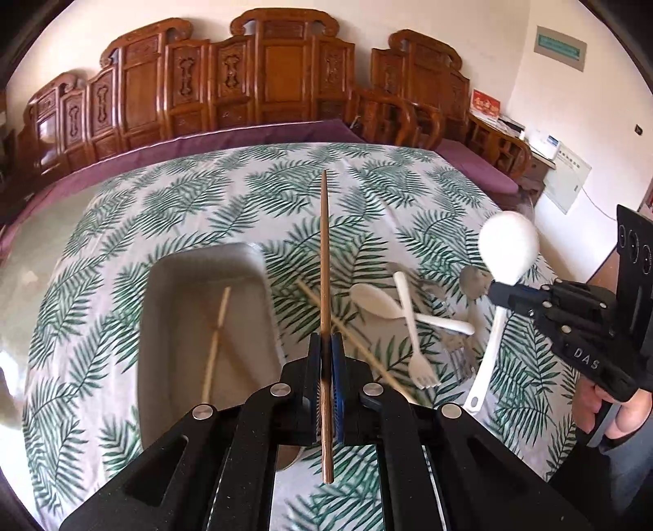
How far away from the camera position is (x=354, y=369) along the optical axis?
0.307 feet

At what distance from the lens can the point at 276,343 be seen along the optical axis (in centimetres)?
23.3

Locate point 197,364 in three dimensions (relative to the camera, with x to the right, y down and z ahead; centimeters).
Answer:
(-12.3, 8.2, 20.8)

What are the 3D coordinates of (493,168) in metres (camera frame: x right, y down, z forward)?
(0.884, -0.580, 1.015)

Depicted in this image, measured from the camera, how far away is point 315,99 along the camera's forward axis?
990 millimetres

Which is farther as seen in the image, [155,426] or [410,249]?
[410,249]

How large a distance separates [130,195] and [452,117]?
1651mm

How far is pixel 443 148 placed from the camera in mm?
1016

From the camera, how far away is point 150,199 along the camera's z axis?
37.1 centimetres

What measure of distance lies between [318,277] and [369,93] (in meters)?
0.97

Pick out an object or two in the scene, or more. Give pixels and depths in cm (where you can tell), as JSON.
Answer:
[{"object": "white plastic spoon", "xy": [378, 300], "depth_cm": 26.9}, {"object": "pale bamboo chopstick", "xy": [216, 339], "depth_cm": 22.7}, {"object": "leaf-print cloth", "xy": [204, 196], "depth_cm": 38.2}, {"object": "white fork", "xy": [412, 327], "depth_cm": 25.5}, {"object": "grey box", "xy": [163, 294], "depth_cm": 22.4}, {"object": "dark wooden chopstick", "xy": [323, 253]}]

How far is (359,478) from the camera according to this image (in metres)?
0.16

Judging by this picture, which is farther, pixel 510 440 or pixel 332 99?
pixel 332 99

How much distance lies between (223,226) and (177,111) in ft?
3.33

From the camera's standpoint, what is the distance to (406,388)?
0.712 ft

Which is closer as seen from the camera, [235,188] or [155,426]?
[155,426]

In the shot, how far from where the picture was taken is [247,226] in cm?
33.9

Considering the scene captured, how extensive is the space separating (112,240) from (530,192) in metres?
2.04
